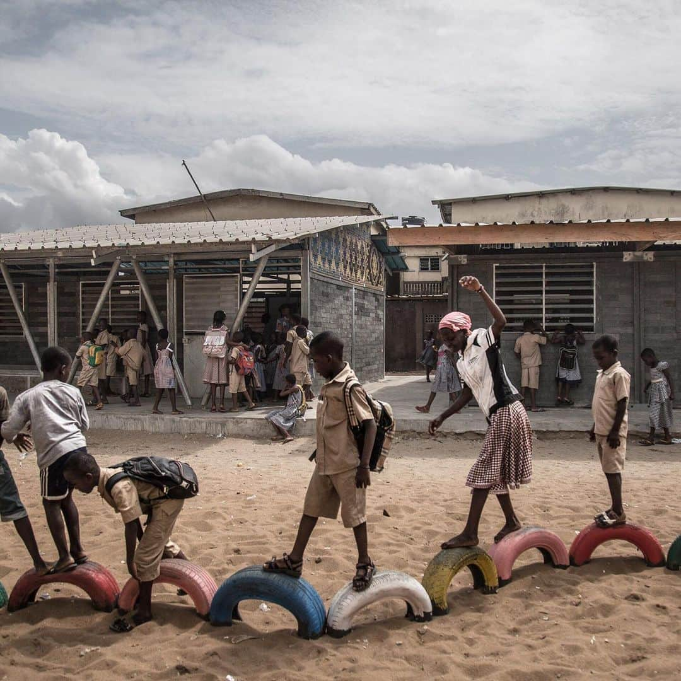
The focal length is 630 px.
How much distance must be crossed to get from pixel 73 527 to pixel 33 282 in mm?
11191

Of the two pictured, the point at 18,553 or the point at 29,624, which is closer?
the point at 29,624

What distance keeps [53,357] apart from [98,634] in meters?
1.67

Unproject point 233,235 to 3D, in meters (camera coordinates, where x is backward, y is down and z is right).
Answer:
(-10.21, -1.69, -1.72)

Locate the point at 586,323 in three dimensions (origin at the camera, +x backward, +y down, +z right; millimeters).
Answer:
(-10875, -297, 4210)

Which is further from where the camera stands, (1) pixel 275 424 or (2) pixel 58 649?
(1) pixel 275 424

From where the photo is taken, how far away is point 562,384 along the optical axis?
35.2ft

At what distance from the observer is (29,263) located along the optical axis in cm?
1222

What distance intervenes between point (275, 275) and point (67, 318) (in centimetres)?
452

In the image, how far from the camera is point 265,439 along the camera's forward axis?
9.53 metres

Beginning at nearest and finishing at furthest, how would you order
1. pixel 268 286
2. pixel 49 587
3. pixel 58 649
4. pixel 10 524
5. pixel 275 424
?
pixel 58 649 < pixel 49 587 < pixel 10 524 < pixel 275 424 < pixel 268 286

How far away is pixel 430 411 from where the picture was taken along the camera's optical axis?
10531 mm

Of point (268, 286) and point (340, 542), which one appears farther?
point (268, 286)

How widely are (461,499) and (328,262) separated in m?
7.20

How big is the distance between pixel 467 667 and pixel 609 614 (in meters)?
1.06

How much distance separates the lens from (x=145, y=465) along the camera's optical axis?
3.50m

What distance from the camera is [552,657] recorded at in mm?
3213

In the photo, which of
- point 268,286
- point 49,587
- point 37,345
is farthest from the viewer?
point 268,286

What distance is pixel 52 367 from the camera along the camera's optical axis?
13.3 feet

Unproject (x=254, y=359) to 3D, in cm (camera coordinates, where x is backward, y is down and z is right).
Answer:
(-1092, 32, -148)

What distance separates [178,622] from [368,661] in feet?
3.77

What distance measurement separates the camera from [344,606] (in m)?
3.45

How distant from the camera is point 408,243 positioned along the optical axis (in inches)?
388
